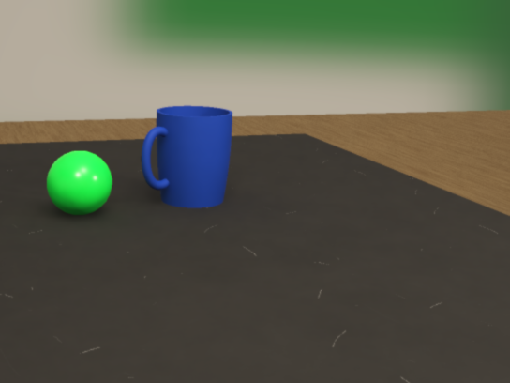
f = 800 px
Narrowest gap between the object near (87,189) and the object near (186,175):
1.4 inches
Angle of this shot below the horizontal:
14 degrees
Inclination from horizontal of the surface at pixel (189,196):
82 degrees
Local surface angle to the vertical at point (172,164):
4 degrees
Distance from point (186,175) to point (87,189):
4.5 inches
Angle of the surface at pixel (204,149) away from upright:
3 degrees
